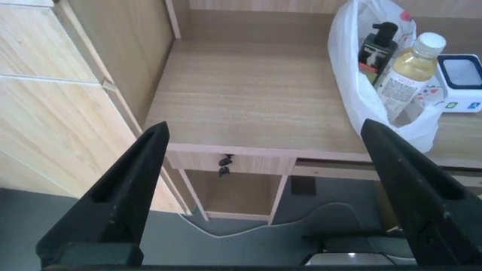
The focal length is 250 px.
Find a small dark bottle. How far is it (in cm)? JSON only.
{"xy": [379, 47], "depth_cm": 49.4}
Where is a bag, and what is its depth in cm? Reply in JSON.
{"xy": [345, 36], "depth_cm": 47.5}
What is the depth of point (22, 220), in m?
1.160
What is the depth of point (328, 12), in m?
0.719
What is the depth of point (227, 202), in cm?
102.6
